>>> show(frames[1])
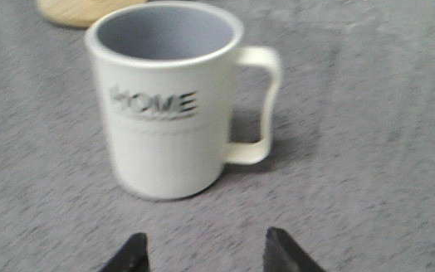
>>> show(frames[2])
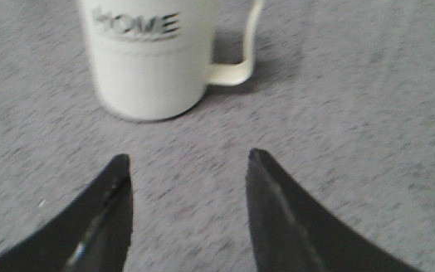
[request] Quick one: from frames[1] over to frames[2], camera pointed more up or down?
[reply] down
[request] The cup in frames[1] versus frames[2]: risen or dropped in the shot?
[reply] dropped
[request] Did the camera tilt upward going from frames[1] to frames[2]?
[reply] no
